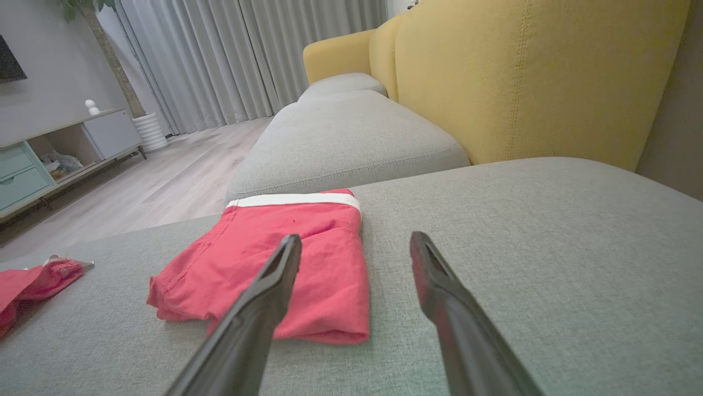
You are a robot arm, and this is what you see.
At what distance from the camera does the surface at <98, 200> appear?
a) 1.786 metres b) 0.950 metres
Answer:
a)
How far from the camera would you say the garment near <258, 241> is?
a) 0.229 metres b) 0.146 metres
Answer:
a)
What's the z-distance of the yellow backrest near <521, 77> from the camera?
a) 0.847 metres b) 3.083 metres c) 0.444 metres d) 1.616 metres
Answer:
c)
